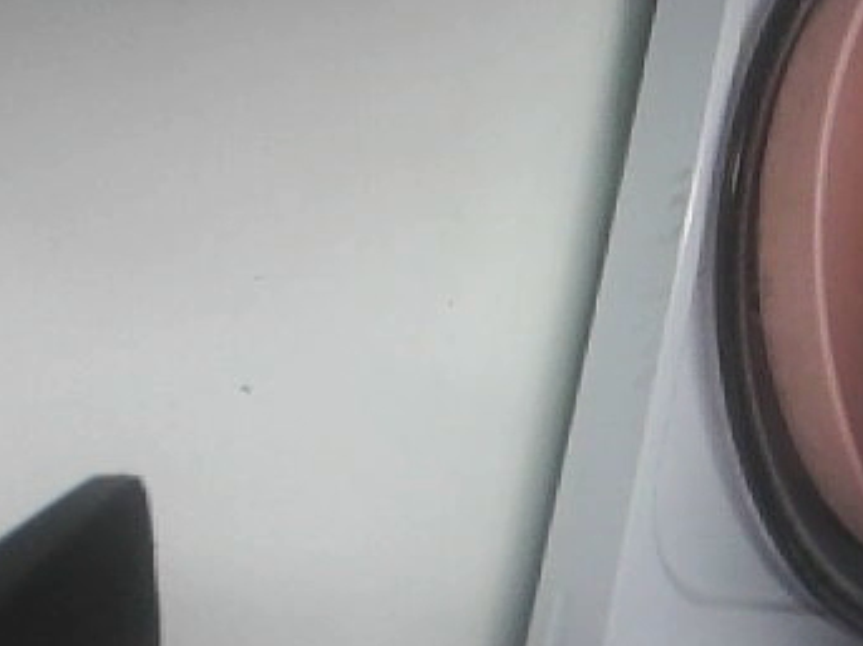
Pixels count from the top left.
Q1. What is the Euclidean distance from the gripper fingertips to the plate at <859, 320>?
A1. roughly 26.8 centimeters

